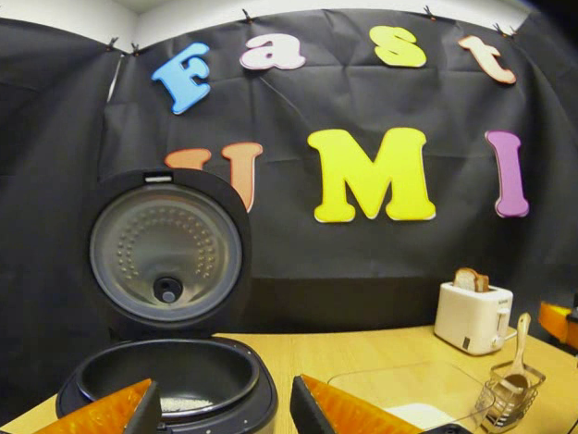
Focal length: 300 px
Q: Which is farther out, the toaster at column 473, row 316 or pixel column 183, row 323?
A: the toaster at column 473, row 316
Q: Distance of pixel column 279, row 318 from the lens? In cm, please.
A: 77 cm
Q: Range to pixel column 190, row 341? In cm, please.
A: 31 cm
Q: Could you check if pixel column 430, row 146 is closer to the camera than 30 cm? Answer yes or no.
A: no
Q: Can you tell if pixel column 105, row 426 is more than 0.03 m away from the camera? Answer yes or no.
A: yes
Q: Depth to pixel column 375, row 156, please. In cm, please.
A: 77 cm
